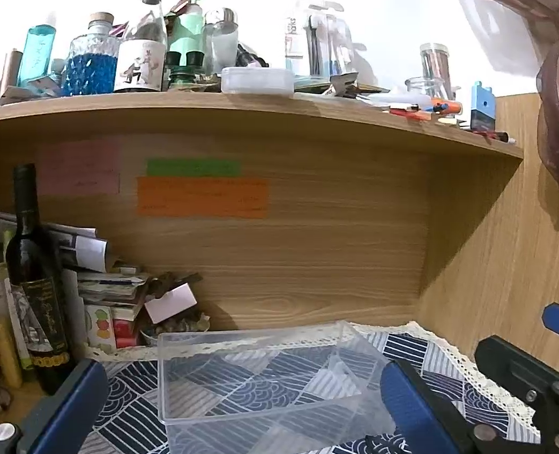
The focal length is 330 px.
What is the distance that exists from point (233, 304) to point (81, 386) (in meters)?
0.475

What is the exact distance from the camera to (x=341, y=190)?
550 millimetres

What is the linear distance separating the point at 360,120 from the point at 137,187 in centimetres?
34.4

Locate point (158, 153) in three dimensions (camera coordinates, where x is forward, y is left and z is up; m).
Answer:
(0.474, 0.182, 0.116)

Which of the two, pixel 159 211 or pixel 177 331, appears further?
pixel 159 211

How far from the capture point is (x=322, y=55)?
46.5 centimetres

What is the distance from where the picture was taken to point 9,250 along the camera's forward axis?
0.909 feet

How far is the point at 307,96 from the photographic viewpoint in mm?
298

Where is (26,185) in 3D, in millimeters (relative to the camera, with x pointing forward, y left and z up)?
(282, 274, 56)

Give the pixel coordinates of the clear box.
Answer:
(266,394)

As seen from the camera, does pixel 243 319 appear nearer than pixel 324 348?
No

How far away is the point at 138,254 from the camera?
491 mm

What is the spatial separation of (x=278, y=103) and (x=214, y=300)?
35.5 centimetres

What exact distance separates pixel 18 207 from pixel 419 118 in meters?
0.451

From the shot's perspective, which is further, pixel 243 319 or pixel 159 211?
pixel 243 319

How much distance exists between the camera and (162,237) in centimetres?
49.7

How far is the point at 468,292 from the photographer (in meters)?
0.477

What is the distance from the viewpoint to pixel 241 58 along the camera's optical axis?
398 mm
